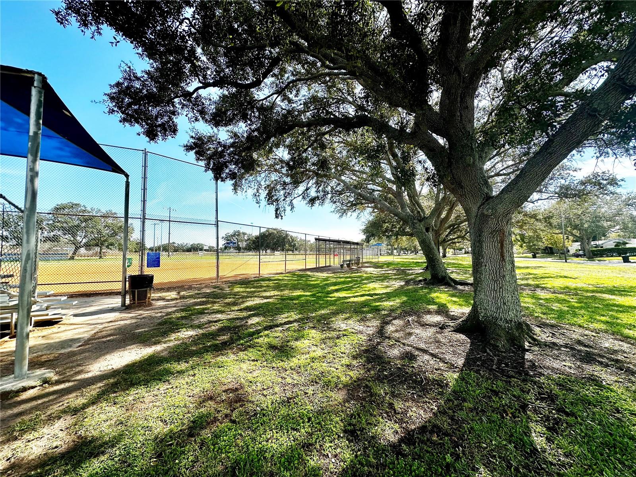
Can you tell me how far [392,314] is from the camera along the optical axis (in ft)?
17.1

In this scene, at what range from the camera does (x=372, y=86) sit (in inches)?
169

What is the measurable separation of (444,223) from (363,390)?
48.1 feet

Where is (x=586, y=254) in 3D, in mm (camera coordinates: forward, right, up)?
(32750, 37797, -2319)

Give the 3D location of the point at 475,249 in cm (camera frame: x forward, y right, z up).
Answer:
(388, 261, -18)

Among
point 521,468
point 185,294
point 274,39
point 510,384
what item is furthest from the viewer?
point 185,294

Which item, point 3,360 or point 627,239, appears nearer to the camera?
point 3,360

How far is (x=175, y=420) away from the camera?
6.51 ft

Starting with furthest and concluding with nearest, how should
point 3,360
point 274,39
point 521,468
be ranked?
point 274,39 → point 3,360 → point 521,468

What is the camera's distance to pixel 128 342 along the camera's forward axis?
12.1 ft

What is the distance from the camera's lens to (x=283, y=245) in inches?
750

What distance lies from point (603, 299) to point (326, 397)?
887 centimetres

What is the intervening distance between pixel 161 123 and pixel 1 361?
5.10 m

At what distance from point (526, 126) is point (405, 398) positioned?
419 centimetres

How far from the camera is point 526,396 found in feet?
7.48

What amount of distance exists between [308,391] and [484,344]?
9.13ft

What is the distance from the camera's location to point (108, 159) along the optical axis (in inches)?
181

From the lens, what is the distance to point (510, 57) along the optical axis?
15.6 feet

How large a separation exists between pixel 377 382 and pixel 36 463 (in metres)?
2.75

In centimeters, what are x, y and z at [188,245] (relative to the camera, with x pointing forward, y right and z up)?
(1035, -575, -31)

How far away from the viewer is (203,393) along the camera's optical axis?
2363mm

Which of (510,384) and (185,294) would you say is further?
(185,294)

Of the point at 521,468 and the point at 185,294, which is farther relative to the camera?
the point at 185,294
